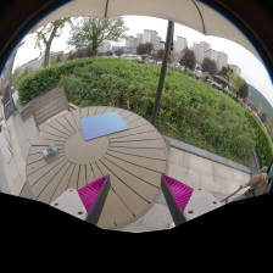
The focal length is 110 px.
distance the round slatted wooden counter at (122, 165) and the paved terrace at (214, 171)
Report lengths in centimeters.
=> 166.7
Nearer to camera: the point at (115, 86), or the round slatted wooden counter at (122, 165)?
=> round slatted wooden counter at (122, 165)
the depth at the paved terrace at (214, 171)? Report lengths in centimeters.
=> 132.8
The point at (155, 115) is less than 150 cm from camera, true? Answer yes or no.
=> yes
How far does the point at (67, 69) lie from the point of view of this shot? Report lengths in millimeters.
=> 2442
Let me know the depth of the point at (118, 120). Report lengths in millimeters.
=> 654
